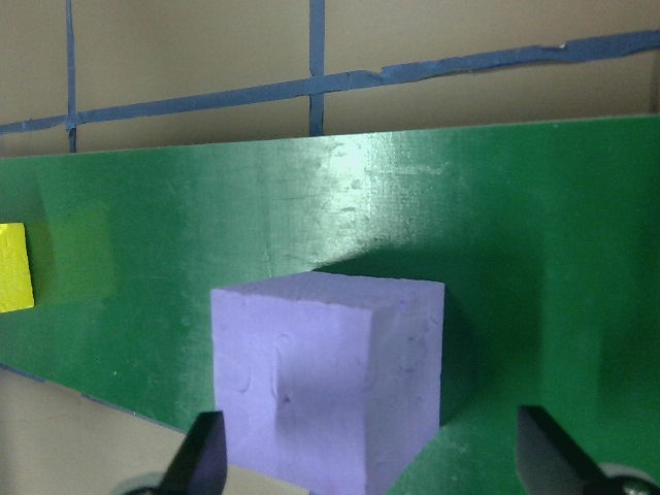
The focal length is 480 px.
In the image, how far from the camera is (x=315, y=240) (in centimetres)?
20.4

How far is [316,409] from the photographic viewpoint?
0.465ft

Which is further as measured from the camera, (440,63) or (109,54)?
(109,54)

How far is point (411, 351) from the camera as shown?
0.16 metres

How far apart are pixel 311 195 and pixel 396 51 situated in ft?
0.34

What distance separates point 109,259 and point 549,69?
251 millimetres

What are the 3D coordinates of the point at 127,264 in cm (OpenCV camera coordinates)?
(-11.6, 1.0, 26.8)

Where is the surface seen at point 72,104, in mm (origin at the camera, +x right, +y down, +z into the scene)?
(-219, -119, 399)

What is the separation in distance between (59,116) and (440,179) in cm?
37.2

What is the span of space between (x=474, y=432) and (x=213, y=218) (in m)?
0.15

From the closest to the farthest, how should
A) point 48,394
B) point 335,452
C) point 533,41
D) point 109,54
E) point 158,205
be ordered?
point 335,452 → point 533,41 → point 158,205 → point 109,54 → point 48,394

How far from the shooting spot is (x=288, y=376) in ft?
0.48

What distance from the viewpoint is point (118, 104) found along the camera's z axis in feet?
1.21

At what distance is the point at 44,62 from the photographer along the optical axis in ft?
1.35

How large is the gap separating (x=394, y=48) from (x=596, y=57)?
0.10 m

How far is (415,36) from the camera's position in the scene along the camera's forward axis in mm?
245

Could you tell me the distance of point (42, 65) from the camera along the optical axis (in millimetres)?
415

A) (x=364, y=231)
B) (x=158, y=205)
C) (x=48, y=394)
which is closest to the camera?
(x=364, y=231)

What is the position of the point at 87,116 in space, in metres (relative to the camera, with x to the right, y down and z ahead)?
(-0.202, -0.107, 0.390)

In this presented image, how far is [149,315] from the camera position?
26.2cm

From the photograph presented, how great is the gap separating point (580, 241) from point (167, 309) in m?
0.20

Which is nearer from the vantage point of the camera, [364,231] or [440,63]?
[364,231]

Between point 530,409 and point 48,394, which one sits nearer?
point 530,409
